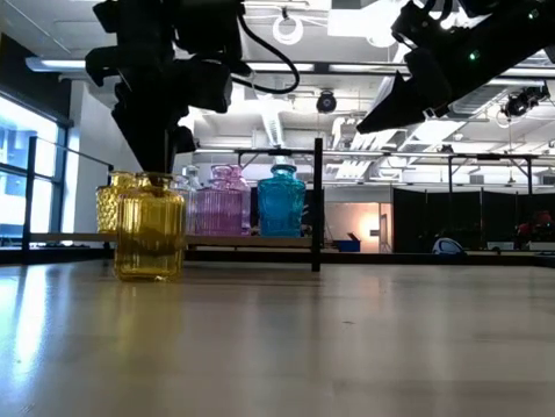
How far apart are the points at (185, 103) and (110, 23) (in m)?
0.121
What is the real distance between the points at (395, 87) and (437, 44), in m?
0.056
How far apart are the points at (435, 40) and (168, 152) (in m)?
0.295
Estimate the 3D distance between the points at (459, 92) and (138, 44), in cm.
30.8
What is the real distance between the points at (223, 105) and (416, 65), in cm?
20.2
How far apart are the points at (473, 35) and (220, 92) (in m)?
0.257
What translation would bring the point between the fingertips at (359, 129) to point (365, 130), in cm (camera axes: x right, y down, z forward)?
0.6, 0.3, -0.7
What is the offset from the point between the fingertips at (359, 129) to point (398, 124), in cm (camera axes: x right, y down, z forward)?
3.9, 0.1, -2.9
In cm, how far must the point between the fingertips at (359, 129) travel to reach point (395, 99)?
5.4
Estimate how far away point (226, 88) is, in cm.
39.6
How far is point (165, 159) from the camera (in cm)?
36.8
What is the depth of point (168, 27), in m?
0.414
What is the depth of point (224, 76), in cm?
38.7
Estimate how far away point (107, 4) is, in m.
0.401
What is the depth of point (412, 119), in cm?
40.6
